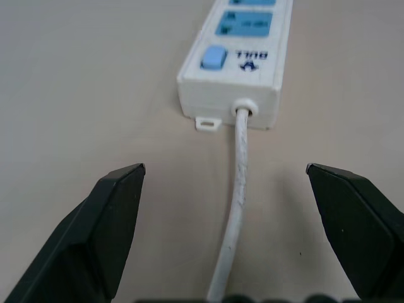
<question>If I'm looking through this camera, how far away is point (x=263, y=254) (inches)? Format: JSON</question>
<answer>{"estimate_in": 4.0}</answer>
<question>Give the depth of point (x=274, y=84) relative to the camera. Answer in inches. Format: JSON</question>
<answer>{"estimate_in": 4.8}</answer>
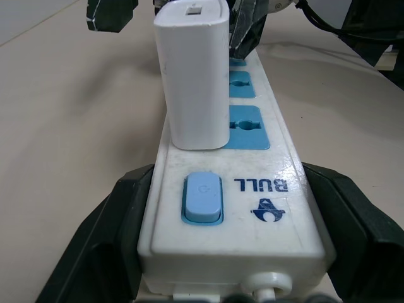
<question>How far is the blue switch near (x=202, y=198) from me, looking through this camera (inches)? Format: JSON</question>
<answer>{"estimate_in": 2.9}</answer>
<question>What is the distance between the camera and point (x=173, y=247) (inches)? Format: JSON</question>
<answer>{"estimate_in": 2.6}</answer>
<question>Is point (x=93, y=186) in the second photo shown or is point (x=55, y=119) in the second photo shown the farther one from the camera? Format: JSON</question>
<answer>{"estimate": "point (x=55, y=119) in the second photo shown"}</answer>
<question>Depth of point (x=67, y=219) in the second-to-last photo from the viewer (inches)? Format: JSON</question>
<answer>{"estimate_in": 2.5}</answer>
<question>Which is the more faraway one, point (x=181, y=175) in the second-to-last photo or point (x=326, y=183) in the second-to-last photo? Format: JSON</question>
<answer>{"estimate": "point (x=181, y=175) in the second-to-last photo"}</answer>
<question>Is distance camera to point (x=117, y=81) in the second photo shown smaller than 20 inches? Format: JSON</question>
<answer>{"estimate": true}</answer>
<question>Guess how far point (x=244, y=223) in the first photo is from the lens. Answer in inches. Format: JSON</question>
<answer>{"estimate_in": 4.3}</answer>
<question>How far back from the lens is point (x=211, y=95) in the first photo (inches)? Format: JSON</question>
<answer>{"estimate_in": 5.4}</answer>
